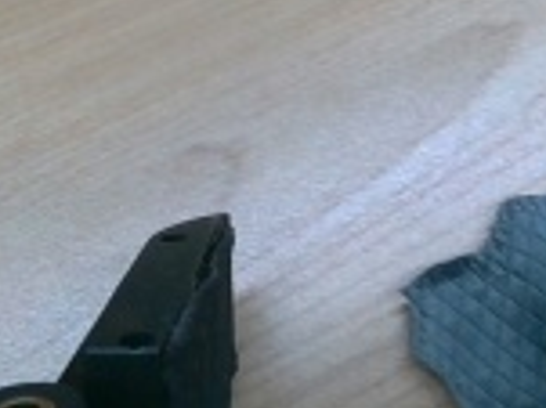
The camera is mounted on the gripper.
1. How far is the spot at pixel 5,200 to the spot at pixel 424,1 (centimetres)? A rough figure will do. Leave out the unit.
7
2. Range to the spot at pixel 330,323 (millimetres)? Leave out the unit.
111
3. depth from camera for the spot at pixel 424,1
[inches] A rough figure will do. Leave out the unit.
5
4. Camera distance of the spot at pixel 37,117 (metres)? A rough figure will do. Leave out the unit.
0.13
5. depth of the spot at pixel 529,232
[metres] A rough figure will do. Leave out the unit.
0.11
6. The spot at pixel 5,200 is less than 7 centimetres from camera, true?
no
